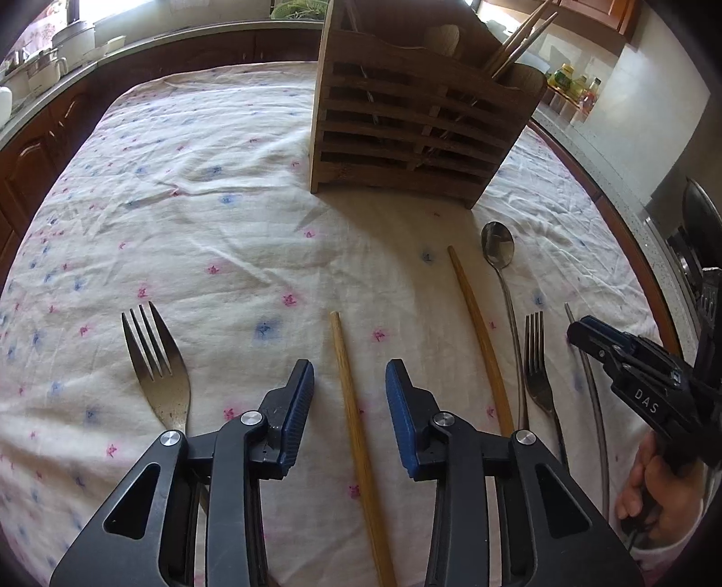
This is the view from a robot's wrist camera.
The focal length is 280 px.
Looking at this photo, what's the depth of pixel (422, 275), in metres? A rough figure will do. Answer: 0.17
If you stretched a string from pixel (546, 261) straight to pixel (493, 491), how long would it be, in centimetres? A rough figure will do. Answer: 20
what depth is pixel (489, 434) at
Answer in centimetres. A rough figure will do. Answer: 7
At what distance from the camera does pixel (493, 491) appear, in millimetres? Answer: 106
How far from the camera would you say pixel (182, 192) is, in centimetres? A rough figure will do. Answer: 17
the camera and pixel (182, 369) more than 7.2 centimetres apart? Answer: yes
